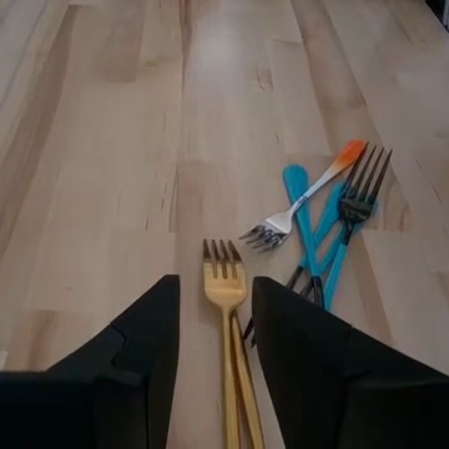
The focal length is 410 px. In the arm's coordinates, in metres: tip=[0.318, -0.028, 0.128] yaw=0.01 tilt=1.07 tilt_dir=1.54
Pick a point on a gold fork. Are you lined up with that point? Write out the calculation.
Gold fork: pixel (227, 303)
Going straight down, the gripper lands at: (186, 433)
Gap right in the image ~ 0.024 m
Gap up in the image ~ 0.069 m
Image right, in the arm's axes = (cos(yaw), sin(yaw)) = (cos(0.01), sin(0.01)) = (1.000, 0.010)
Image up, in the arm's axes = (-sin(yaw), cos(yaw)) = (-0.010, 1.000)
Move = gap right * image right + gap up * image up = 0.024 * (1.000, 0.010) + 0.069 * (-0.010, 1.000) = (0.023, 0.069) m
Target = tip + move = (0.318, -0.028) + (0.023, 0.069) = (0.341, 0.041) m
Length of the move = sqrt(0.023**2 + 0.069**2) = 0.073 m
Lined up (within 0.02 m)? 0.073 >= 0.02, so no
